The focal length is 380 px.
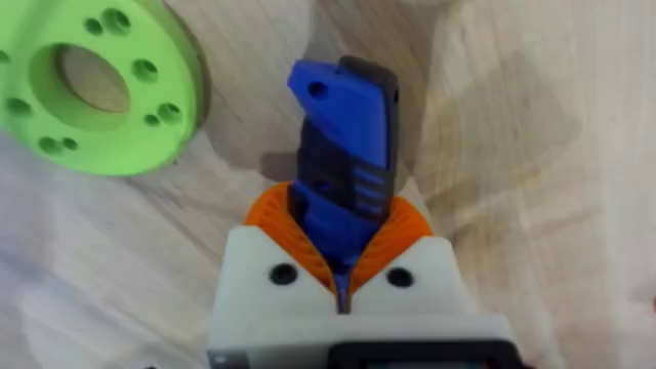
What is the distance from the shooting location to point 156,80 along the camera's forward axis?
15.1 centimetres

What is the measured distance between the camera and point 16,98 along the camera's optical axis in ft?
0.512

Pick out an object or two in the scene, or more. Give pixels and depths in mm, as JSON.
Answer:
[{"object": "blue screwdriver", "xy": [343, 144], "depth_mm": 157}, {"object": "green disc", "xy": [97, 87], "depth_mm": 171}]

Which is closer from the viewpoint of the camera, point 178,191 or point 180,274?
point 178,191

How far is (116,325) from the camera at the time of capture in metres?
0.277

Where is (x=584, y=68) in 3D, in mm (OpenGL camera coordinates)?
(119, 52, -177)

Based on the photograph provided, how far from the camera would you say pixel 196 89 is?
6.24 inches

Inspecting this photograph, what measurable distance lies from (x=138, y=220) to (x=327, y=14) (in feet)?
0.520

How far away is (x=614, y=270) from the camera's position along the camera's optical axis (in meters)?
0.264

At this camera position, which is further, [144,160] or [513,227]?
[513,227]

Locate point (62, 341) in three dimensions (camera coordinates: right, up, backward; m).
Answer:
(-0.207, -0.125, -0.287)

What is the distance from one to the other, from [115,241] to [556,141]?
260 millimetres

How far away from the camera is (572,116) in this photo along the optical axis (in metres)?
0.191

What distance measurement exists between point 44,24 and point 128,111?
0.040m

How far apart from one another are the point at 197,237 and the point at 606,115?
236mm

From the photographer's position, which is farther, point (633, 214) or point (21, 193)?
point (633, 214)

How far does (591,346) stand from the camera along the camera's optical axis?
32.3 cm

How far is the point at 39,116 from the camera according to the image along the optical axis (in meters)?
0.158
